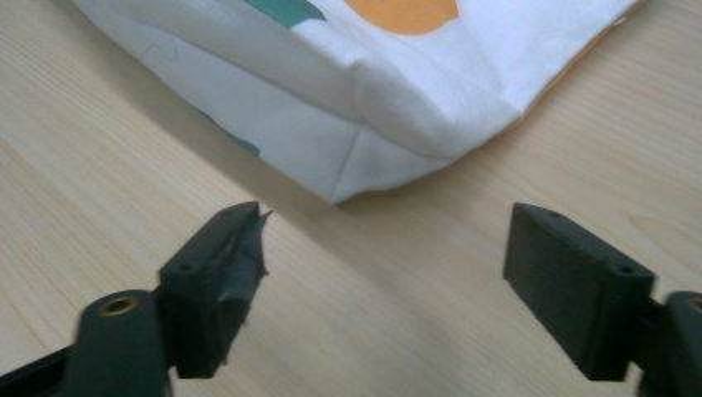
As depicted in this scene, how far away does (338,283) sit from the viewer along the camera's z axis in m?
0.142

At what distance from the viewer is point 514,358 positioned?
0.430 feet

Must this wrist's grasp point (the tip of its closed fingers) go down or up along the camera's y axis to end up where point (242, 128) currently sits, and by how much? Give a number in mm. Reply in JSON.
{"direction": "up", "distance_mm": 38}

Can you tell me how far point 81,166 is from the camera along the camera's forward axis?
16.4 centimetres

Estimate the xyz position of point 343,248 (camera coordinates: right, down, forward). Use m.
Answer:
(-0.003, 0.021, 0.150)

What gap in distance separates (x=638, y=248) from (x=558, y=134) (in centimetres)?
6.7

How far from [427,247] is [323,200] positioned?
0.049 metres

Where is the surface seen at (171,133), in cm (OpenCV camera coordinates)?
(-8.8, -3.2, 17.6)

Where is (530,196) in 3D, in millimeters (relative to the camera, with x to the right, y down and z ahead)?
(85, -1, 169)

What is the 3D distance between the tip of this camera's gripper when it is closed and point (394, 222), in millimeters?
46

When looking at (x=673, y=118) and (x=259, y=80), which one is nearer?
(x=259, y=80)

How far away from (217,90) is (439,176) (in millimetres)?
109

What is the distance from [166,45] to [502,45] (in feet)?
0.580

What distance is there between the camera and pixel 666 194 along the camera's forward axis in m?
0.175

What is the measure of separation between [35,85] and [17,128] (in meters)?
0.031

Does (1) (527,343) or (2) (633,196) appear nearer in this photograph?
(1) (527,343)

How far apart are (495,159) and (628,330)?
4.89 inches

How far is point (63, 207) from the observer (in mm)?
152

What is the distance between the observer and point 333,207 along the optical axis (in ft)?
0.524

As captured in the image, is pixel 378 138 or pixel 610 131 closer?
pixel 378 138

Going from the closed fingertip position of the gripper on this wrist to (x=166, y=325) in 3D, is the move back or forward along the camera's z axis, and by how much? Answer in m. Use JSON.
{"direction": "back", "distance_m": 0.049}

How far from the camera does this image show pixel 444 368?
0.128m

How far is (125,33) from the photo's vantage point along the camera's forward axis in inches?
7.09

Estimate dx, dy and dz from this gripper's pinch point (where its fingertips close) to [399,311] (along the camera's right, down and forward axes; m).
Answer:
(0.010, 0.037, 0.025)

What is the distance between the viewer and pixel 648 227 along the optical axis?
16.4cm
